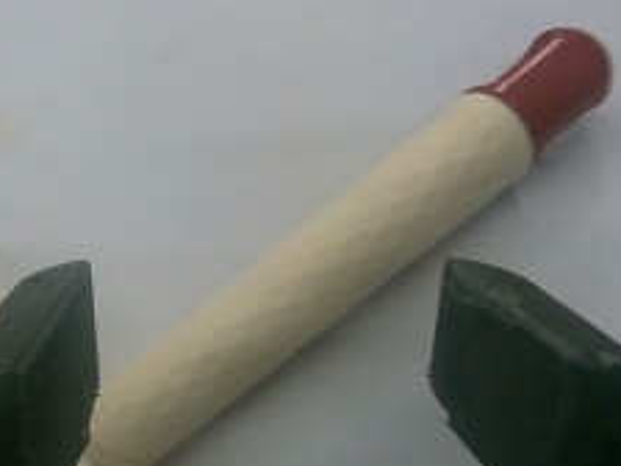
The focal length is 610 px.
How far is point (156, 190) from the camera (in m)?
0.174
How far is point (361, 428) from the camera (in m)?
0.130
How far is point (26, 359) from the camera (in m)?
0.073
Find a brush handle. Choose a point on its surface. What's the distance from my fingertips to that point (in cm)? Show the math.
Where the fingertips would meet: pixel (271, 342), depth ≈ 11.2 cm
Brush handle: pixel (467, 156), depth ≈ 13.4 cm
Ahead = object depth - fingertip depth = 13.4 - 11.2 = 2.2 cm
Right of the fingertips ≈ 4.5 cm
Down from the fingertips ≈ -4.0 cm
Total distance = sqrt(ahead^2 + right^2 + down^2) = sqrt(2.2^2 + 4.5^2 + (-4.0)^2) = 6.4 cm
